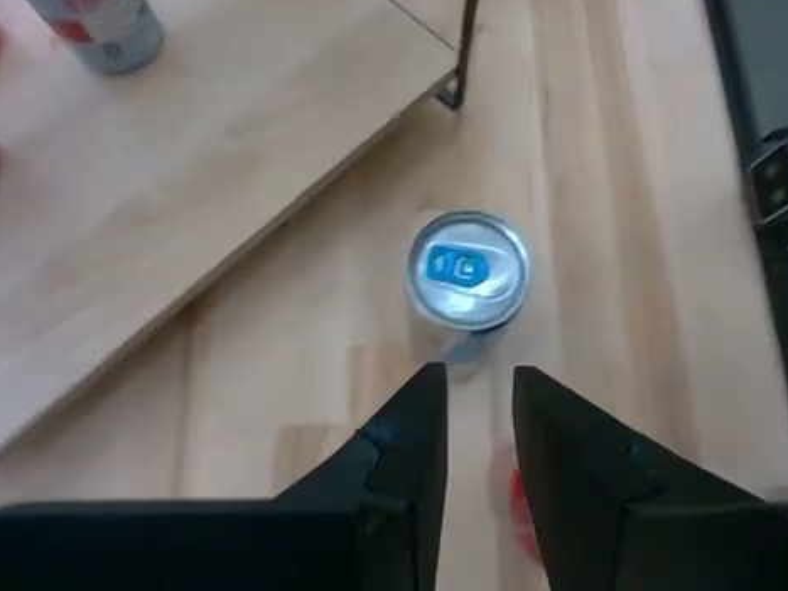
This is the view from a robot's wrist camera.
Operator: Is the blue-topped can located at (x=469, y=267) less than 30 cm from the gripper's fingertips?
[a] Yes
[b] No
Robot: a
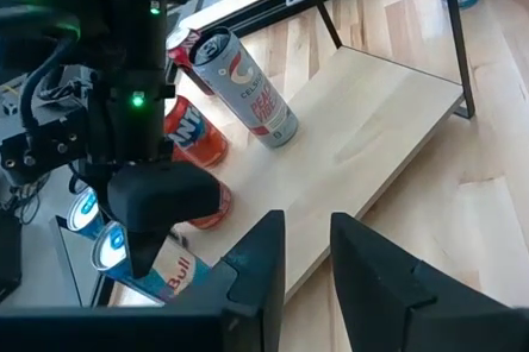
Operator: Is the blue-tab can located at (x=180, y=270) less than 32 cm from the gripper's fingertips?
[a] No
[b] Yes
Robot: b
